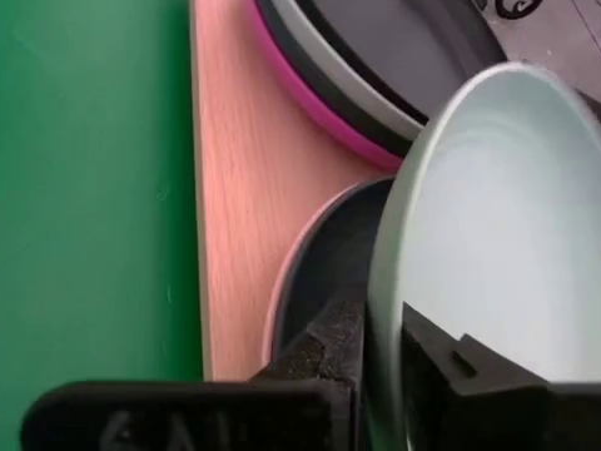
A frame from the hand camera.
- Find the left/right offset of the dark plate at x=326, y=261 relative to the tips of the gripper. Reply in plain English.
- The left/right gap between the gripper fingers and the dark plate at x=326, y=261 measures 12 mm left.
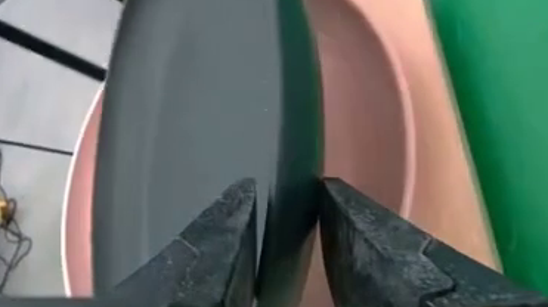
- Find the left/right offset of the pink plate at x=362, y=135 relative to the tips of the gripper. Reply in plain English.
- The left/right gap between the gripper fingers and the pink plate at x=362, y=135 measures 33 mm right.
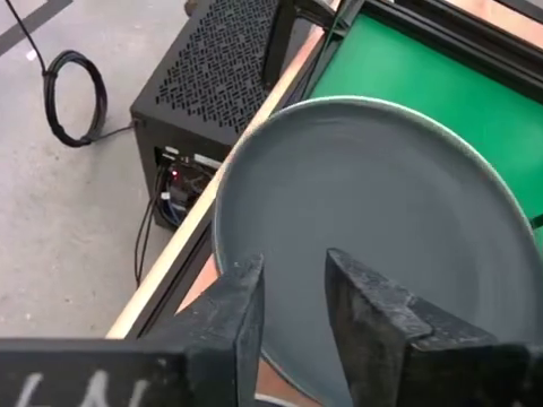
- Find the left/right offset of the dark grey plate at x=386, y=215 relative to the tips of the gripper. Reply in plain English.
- The left/right gap between the gripper fingers and the dark grey plate at x=386, y=215 measures 56 mm right.
